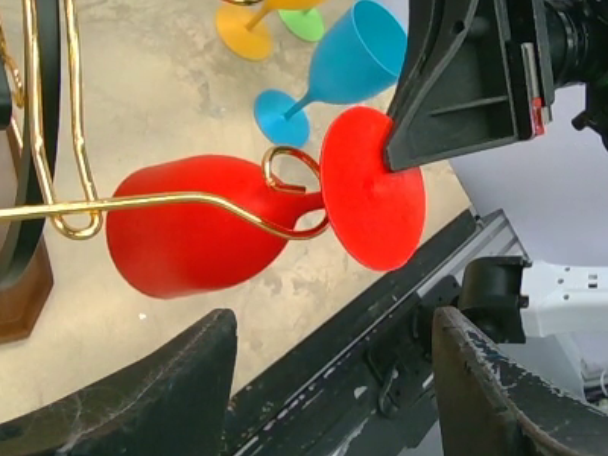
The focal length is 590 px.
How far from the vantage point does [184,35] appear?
2.062ft

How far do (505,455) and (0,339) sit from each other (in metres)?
0.413

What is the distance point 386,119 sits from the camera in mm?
279

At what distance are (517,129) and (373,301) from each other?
1.267ft

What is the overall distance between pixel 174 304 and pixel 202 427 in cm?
40.7

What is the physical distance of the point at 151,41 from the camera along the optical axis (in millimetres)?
599

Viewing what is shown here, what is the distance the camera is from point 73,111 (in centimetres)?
22.7

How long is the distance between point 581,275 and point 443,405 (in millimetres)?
474

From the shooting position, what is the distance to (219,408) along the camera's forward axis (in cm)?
13.3

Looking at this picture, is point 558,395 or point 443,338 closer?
point 558,395

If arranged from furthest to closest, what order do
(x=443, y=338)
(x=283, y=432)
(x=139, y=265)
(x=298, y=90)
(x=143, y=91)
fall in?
(x=298, y=90) > (x=143, y=91) > (x=283, y=432) > (x=139, y=265) > (x=443, y=338)

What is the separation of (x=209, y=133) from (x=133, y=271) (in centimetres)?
28.6

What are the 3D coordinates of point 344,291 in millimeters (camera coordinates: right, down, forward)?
(45, 68, 640)

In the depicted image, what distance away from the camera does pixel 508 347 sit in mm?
771

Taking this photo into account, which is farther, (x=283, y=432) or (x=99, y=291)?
(x=283, y=432)

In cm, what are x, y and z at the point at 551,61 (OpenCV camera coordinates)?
(13.1, -8.8, 30.0)

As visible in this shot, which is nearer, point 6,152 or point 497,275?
point 6,152

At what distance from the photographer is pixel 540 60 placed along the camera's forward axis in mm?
295

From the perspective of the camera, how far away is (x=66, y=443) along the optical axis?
71 mm

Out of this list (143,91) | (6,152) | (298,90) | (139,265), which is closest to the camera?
(139,265)

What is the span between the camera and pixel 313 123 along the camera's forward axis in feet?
2.314

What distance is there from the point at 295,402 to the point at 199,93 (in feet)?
1.048

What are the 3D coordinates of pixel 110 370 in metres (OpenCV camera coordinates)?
(-0.145, 0.108, 0.465)
